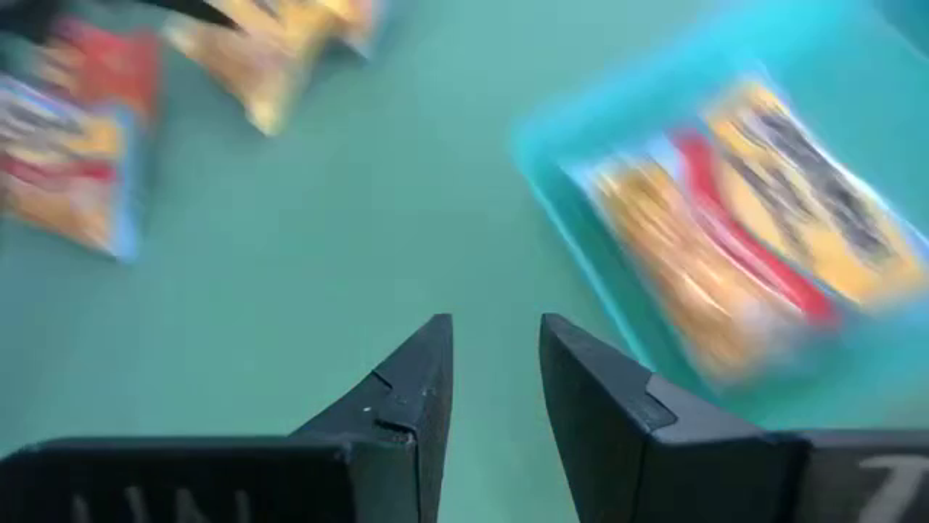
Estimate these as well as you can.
Input: Scanning the photo from the right edge inward, does the multicoloured packet near column 68, row 144 show up earlier than the multicoloured pack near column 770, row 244?
Output: No
Input: If a flash went off at the camera, which object would its light reach last, the yellow packet near column 799, row 201 or the multicoloured packet near column 68, row 144?
Output: The multicoloured packet
Input: Is the pixel column number of the multicoloured pack higher than that of the image's centre column?
Output: Yes
Input: If the multicoloured pack were perfectly sharp in this shot, would any blur on the multicoloured packet near column 68, row 144 come from it being behind the focus or in front of the focus?
Output: Behind the focus
Input: Sorting detections by x descending, would the teal bin near column 836, row 48 come before or after an object sitting exactly at the image centre?
Output: Before
Input: If I'm facing the camera, should I look to my right or left of the yellow packet near column 799, row 201 to find the multicoloured packet near column 68, row 144?
Output: Right
